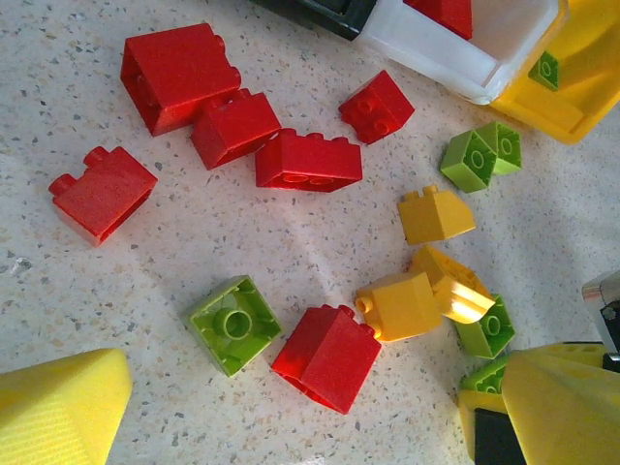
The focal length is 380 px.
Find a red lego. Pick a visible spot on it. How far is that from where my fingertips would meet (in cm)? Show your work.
Where the fingertips would meet: at (315, 370), depth ≈ 9.3 cm
Red lego: at (325, 356), depth ≈ 17.3 cm
Forward = object depth - fingertip depth = 17.3 - 9.3 = 8.0 cm
Right of the fingertips ≈ 0.6 cm
Down from the fingertips ≈ 2.3 cm
Distance = √(forward² + right² + down²) = √(8.0² + 0.6² + 2.3²) = 8.3 cm
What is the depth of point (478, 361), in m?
0.270
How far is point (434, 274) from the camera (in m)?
0.220
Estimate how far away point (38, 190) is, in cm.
15.3
